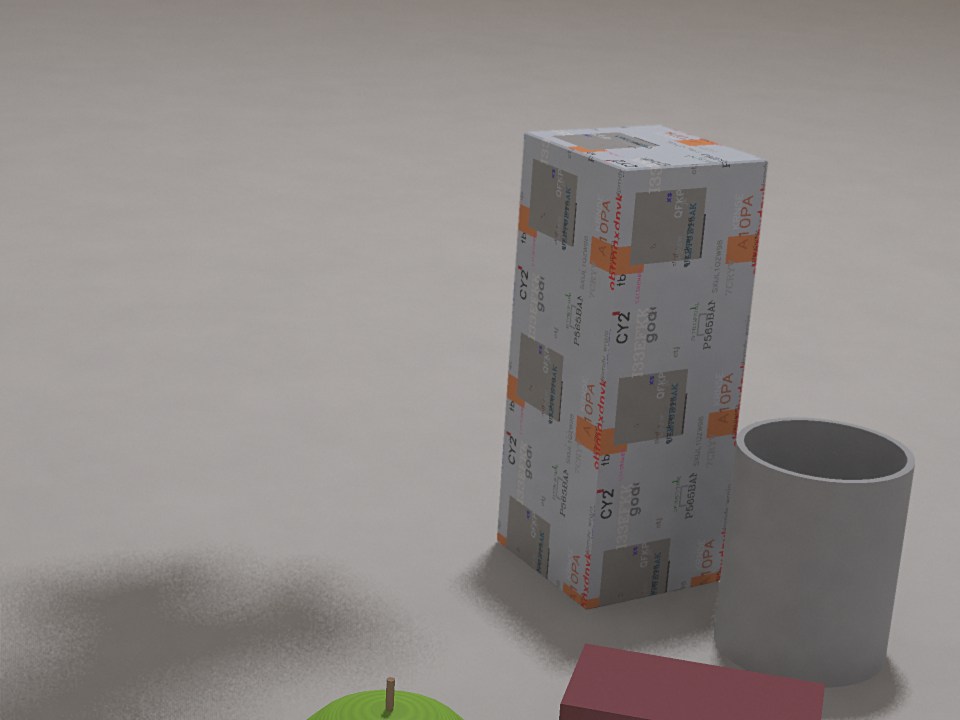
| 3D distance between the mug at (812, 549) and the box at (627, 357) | 10.7cm |
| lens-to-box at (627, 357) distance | 68.8cm |
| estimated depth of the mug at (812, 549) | 65.0cm |
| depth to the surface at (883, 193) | 155.0cm |
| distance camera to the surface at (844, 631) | 66.1cm |
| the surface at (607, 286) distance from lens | 67.8cm |
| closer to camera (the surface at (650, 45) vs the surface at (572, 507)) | The surface at (572, 507) |
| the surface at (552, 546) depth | 73.7cm |
